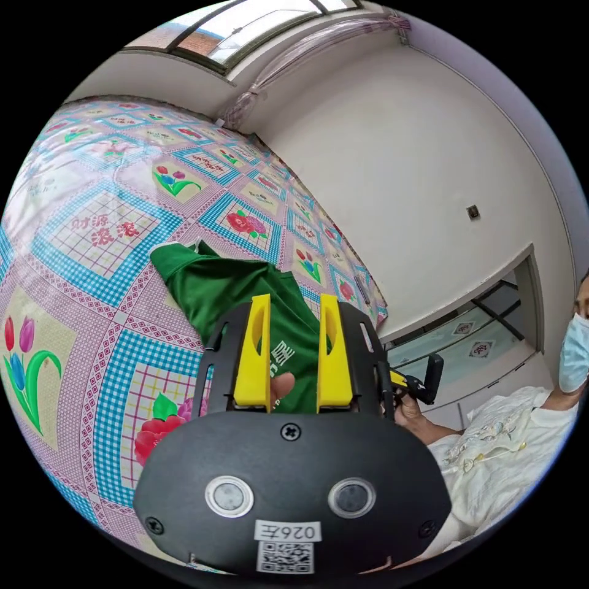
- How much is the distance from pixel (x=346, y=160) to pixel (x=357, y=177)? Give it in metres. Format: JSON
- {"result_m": 0.168}
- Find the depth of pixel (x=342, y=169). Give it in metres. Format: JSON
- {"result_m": 1.096}
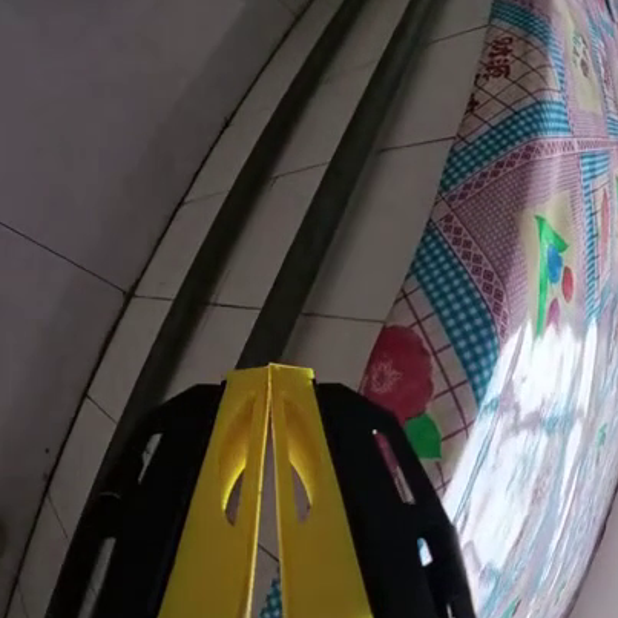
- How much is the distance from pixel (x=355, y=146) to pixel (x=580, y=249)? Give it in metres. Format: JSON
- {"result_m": 0.268}
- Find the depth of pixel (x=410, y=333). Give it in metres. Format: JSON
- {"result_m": 0.302}
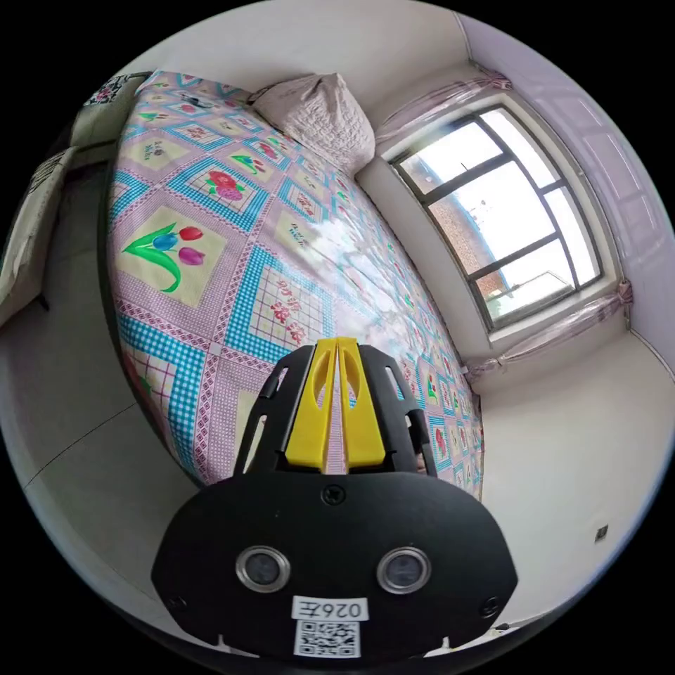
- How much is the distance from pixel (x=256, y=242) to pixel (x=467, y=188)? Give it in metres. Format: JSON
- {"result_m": 2.397}
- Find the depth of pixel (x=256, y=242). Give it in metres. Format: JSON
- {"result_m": 0.379}
